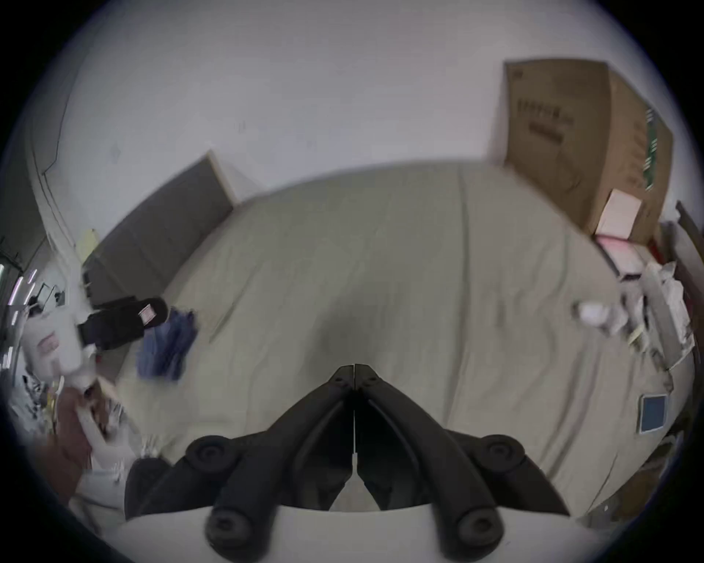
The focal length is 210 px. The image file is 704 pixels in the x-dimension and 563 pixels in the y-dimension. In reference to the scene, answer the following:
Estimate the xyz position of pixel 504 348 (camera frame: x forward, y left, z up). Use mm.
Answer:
(242, -223, -98)

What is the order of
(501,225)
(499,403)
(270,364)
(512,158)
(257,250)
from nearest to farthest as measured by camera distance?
(499,403)
(270,364)
(501,225)
(257,250)
(512,158)

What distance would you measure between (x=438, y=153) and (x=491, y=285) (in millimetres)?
780

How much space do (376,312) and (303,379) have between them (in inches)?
6.24

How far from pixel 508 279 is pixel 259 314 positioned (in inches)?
19.21

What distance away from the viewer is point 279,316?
38.1 centimetres

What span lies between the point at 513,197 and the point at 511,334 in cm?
49.4

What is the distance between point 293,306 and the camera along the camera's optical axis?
0.39m

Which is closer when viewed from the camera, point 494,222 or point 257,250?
point 494,222

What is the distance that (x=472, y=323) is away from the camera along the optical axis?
0.28 meters

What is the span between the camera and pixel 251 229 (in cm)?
68.8

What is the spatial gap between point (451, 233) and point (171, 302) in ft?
2.82

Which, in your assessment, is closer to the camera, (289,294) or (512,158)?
(289,294)

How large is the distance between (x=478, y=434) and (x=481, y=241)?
1.212 feet

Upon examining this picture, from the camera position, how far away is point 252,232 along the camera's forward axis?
0.66 m

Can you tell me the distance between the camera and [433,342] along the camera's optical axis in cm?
28.1

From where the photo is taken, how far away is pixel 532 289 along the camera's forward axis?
0.940 feet

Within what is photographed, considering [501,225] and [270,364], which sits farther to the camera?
[501,225]

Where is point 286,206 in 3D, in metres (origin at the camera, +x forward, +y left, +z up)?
(0.737, 0.249, 0.288)

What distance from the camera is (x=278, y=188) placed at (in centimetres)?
94.4

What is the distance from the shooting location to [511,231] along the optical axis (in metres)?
0.39

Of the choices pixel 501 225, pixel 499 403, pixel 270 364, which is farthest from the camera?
pixel 501 225

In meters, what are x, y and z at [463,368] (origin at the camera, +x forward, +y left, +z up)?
(0.243, -0.152, -0.119)
